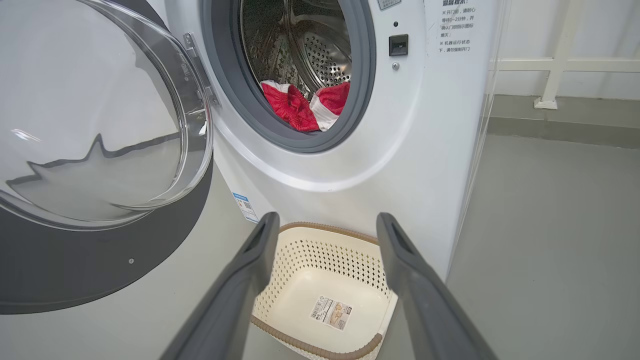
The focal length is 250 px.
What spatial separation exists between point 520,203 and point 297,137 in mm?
608

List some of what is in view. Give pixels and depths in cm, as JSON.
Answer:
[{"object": "basket", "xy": [320, 254], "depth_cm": 56.7}]

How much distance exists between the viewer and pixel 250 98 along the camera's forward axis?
51.2 cm

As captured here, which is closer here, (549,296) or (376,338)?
(376,338)

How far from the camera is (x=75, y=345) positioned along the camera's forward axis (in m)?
0.551

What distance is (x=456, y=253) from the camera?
21.81 inches

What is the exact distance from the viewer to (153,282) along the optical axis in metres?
0.667

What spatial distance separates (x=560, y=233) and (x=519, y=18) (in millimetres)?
725

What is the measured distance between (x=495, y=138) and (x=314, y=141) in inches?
31.09

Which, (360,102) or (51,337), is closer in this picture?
(360,102)

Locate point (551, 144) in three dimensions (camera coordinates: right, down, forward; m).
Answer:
(0.800, -0.123, 0.813)

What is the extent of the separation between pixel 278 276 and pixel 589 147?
3.457 feet

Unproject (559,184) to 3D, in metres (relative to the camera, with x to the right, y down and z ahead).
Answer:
(0.669, 0.011, 0.656)

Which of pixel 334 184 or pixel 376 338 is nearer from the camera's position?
pixel 376 338

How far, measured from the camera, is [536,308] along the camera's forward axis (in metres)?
0.429

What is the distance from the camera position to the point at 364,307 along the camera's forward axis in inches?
19.24

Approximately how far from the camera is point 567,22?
707 millimetres

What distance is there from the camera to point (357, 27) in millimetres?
290
